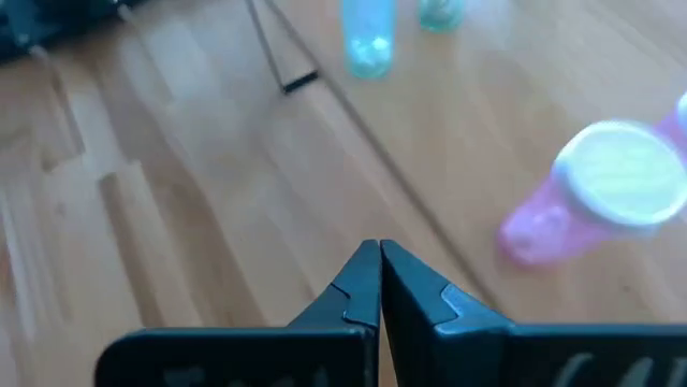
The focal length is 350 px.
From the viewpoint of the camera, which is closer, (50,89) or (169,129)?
(169,129)

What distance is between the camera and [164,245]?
0.30 meters

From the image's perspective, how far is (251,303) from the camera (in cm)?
27.8

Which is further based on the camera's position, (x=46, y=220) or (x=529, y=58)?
(x=46, y=220)

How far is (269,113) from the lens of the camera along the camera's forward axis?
350 mm

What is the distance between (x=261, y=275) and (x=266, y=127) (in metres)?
0.14

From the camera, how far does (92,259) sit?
30.1 centimetres

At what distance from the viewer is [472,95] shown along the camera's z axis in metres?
0.17

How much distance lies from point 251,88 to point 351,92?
0.23 m

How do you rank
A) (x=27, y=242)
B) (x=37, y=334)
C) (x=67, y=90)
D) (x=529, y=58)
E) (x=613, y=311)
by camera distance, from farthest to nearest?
(x=67, y=90)
(x=27, y=242)
(x=37, y=334)
(x=529, y=58)
(x=613, y=311)

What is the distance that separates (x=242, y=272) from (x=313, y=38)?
7.64 inches

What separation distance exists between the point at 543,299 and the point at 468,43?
0.419 ft

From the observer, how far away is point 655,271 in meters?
0.13

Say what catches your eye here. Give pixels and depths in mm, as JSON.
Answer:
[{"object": "pink bottle", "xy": [601, 204], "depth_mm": 78}]

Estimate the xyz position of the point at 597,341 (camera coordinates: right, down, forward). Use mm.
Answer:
(25, 15, 34)

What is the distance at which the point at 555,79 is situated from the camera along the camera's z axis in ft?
0.55

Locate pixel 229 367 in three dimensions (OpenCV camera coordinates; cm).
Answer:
(-1.2, 1.7, 3.4)

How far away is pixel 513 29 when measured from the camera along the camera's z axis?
0.18 metres
